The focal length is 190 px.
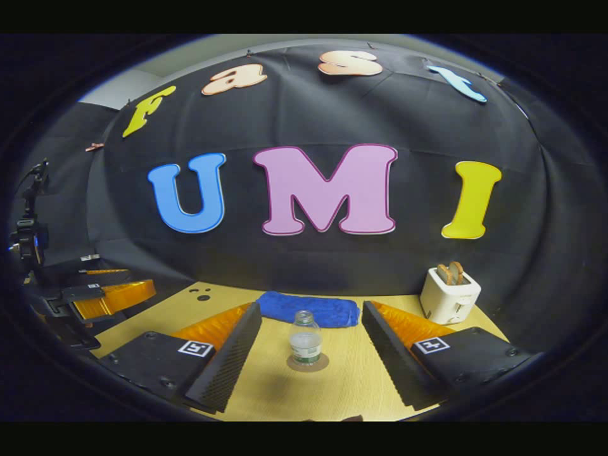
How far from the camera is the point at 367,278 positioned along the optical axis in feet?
1.914

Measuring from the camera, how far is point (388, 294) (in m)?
0.588

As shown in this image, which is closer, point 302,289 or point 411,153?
point 411,153

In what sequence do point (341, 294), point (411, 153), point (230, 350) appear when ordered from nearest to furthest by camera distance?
point (230, 350)
point (411, 153)
point (341, 294)

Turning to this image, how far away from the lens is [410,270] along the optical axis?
21.29 inches

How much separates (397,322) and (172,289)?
2.997 feet

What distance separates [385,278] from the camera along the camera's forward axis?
569 mm

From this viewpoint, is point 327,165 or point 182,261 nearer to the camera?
point 327,165

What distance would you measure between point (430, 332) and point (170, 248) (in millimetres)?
840

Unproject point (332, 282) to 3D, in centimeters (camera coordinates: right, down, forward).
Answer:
(9.3, 20.3, 60.6)

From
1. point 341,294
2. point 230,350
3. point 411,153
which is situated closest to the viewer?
point 230,350

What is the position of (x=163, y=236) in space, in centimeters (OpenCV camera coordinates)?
(-57.1, 2.4, 61.3)

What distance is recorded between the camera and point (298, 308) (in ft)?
1.695

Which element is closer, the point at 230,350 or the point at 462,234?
the point at 230,350

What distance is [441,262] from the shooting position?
0.503 meters

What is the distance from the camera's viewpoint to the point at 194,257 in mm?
673

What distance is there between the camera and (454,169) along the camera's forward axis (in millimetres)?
402

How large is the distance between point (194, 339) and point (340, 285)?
0.583 meters

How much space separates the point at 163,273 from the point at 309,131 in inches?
32.87

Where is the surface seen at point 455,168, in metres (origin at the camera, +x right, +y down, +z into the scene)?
(0.453, -0.222, 0.398)

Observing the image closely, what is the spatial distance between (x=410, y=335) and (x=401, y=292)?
604 millimetres

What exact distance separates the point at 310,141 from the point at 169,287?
0.867 metres

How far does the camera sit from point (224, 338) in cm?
8.0
